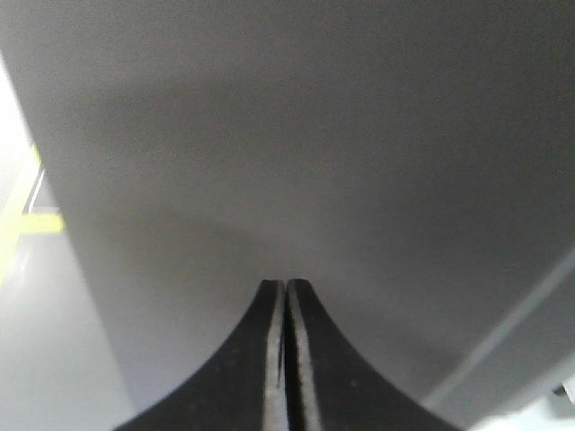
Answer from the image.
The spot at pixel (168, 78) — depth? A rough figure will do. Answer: 8 inches
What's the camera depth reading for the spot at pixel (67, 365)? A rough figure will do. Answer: 40 inches
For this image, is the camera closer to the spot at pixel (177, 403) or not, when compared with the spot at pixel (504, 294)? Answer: Yes
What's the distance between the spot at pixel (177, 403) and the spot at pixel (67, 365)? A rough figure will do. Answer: 45 inches
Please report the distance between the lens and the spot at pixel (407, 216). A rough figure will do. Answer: 8 inches
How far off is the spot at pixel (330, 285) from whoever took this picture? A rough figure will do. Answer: 10 inches
